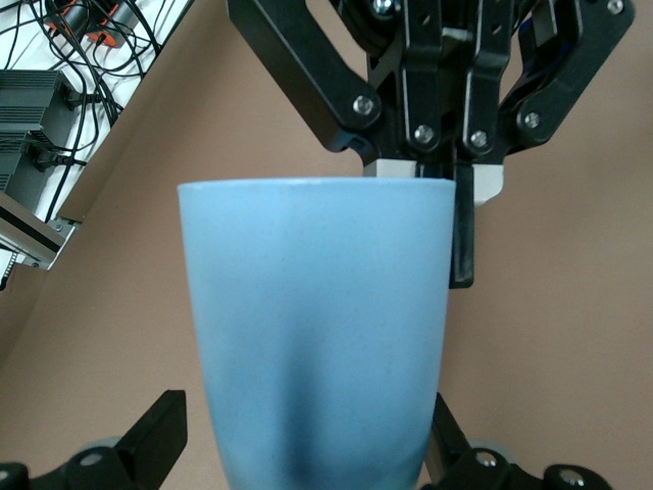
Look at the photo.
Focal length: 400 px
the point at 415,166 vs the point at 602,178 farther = point at 602,178
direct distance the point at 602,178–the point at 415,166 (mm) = 672
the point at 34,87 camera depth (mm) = 597
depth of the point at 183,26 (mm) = 736
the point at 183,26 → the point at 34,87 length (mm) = 282
